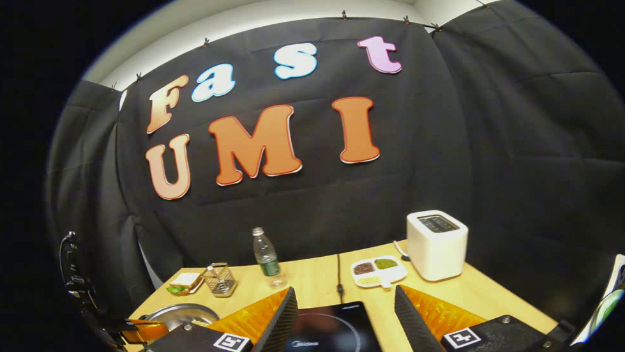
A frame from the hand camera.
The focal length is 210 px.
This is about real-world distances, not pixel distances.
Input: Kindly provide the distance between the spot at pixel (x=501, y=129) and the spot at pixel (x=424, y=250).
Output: 78.2 cm
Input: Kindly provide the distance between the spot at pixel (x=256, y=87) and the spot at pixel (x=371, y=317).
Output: 102.1 cm
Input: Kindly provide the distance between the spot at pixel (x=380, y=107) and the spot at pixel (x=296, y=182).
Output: 52.6 cm
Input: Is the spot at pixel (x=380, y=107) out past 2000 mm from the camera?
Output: No
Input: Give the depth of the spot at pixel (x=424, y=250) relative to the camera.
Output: 42.9 cm
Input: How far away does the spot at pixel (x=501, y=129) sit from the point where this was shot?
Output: 61.3 cm
